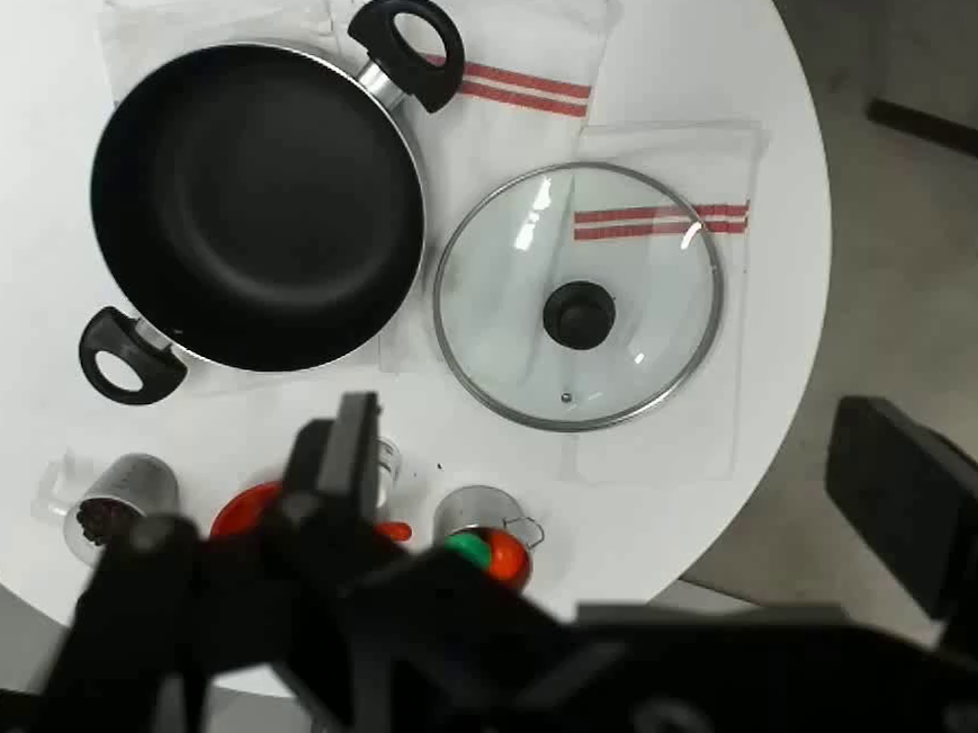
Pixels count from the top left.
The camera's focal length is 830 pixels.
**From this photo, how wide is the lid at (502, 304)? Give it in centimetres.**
25.0

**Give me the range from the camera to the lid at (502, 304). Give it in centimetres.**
72.6

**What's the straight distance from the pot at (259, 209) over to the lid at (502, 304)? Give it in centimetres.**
22.3

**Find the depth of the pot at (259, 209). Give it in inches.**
27.4

